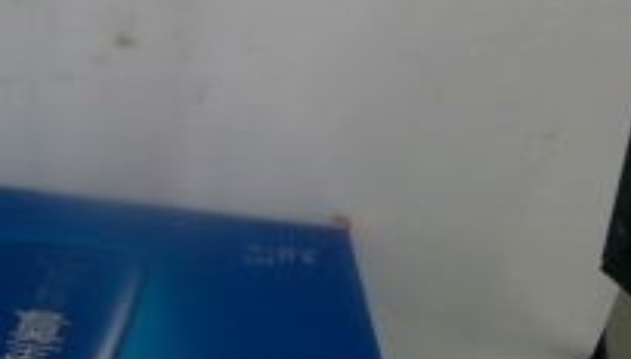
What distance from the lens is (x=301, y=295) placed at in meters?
0.28

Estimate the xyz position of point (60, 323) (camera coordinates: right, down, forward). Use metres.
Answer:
(-0.090, 0.051, 0.233)

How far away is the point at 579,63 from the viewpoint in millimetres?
309

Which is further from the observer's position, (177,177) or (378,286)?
(378,286)

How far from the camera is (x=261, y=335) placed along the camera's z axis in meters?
0.25

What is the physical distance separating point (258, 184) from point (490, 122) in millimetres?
109

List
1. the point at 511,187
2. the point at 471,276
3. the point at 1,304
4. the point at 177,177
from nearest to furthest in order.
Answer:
the point at 1,304 → the point at 177,177 → the point at 511,187 → the point at 471,276

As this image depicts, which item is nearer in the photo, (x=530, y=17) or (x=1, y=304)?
(x=1, y=304)

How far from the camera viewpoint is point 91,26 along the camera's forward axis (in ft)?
0.89

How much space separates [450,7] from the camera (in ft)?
0.95

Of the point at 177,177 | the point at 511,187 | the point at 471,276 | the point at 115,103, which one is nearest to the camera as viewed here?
the point at 115,103

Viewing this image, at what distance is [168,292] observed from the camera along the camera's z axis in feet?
0.86

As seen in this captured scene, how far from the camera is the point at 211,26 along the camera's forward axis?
28.0 centimetres

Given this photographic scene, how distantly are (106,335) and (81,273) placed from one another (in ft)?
0.12

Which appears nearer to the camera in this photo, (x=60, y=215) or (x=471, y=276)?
(x=60, y=215)

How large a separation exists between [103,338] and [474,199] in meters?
0.19

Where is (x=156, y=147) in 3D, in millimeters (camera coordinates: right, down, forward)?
(-73, -15, 302)

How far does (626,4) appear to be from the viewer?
0.30 m

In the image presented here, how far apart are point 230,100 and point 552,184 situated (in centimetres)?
15.6

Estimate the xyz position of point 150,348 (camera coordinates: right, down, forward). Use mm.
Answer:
(-57, 58, 232)

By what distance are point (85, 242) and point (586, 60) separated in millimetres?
230

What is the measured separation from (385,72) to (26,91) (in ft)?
0.52

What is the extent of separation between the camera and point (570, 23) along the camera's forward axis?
299mm
